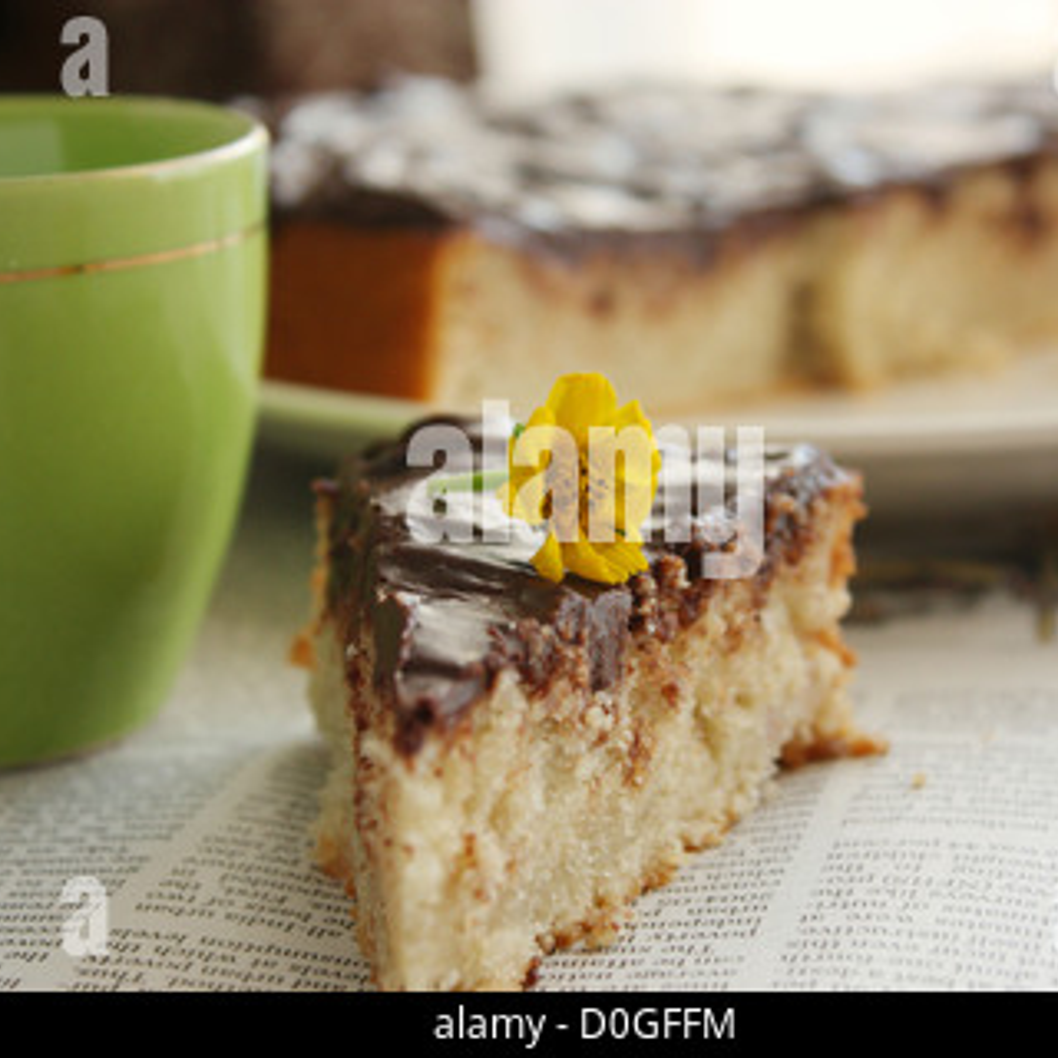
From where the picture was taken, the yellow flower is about 31.5 cm away.
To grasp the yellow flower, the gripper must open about 2.4 cm.
